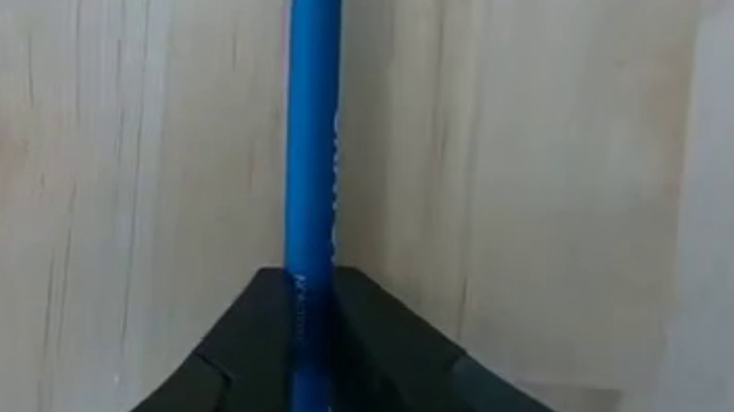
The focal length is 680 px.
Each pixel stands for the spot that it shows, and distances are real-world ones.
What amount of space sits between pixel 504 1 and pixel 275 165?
4.2 cm

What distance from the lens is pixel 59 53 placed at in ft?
0.30

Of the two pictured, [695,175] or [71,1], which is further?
[695,175]

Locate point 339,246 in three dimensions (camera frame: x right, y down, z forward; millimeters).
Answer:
(-4, 6, 103)

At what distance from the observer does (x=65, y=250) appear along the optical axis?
3.74 inches

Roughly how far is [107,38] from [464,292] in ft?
0.22

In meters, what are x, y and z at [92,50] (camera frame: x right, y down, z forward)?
(-0.040, -0.023, 0.093)

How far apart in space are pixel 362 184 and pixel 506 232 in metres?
0.02

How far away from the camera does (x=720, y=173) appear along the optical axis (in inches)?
4.48

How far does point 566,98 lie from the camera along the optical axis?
0.11 metres

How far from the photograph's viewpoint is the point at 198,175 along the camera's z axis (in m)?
0.10

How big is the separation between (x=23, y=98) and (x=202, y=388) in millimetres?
55

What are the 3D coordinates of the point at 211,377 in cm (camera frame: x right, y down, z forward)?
(-1.6, 1.8, 6.8)

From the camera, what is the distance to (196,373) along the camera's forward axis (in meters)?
0.07

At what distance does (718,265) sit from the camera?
11.5 cm

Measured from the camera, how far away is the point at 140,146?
0.10 meters

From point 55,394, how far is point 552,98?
0.09 m

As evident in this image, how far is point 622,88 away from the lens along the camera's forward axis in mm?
110

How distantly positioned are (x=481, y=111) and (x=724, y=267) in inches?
1.81
